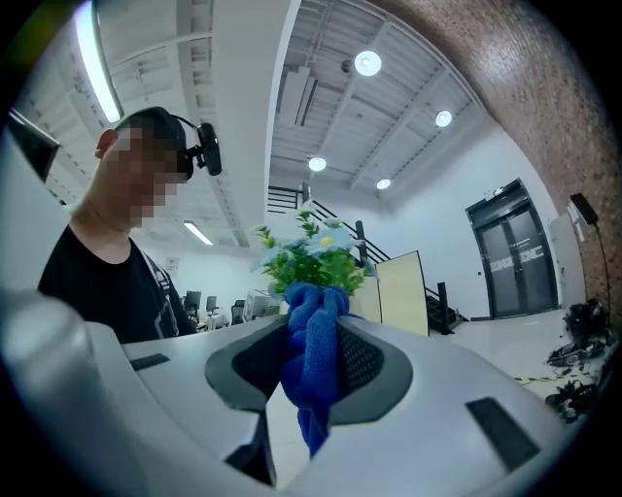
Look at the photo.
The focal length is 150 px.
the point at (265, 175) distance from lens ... 61.8 in
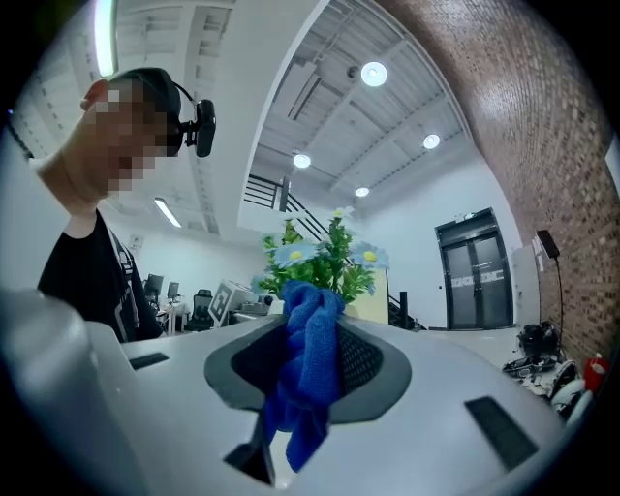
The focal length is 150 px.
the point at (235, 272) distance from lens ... 148.9 in
